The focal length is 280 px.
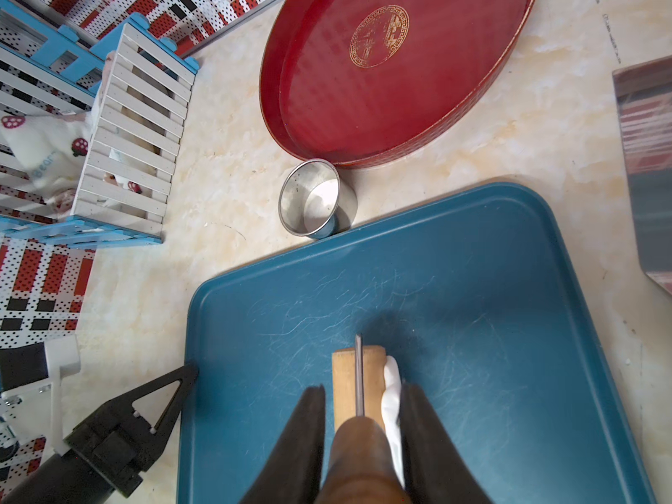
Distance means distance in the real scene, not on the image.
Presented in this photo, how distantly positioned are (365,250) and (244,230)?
0.559 feet

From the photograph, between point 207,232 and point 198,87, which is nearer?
point 207,232

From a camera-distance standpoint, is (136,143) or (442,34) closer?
(442,34)

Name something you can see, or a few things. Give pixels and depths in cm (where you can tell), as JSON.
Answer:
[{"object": "blue board", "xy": [477, 305], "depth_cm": 19.5}, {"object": "wooden roller", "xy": [358, 379]}]

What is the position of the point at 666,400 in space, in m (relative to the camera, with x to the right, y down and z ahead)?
(0.182, 0.076, 0.140)

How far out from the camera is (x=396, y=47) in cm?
28.0

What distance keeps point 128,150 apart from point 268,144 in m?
0.220

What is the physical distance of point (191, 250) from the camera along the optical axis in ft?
1.311

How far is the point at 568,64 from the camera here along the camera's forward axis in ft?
0.644

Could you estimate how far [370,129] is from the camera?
0.276 metres

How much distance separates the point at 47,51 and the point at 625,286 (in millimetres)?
825

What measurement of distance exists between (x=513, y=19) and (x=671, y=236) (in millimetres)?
192

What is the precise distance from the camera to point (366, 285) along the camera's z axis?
24.5cm

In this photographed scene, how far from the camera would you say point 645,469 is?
0.140m

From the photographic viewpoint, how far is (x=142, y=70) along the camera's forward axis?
44.2cm

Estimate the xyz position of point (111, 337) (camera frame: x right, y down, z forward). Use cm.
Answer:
(-33.9, 12.1, 46.0)

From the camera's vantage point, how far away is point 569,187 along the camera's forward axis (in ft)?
0.597

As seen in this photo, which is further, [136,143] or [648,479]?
[136,143]
